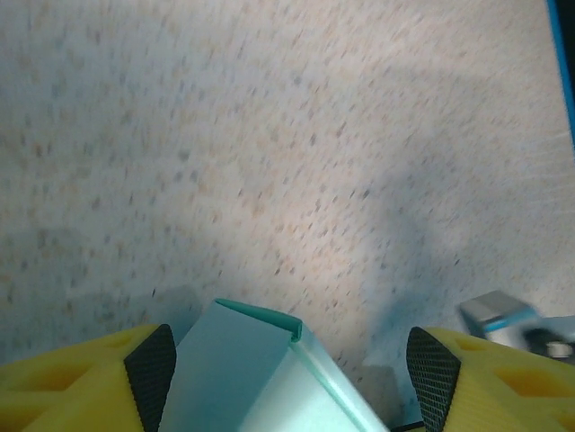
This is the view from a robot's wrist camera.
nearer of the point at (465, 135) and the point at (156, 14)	the point at (156, 14)
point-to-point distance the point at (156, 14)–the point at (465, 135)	9.6 inches
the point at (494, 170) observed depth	12.1 inches
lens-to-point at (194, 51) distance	6.0 inches
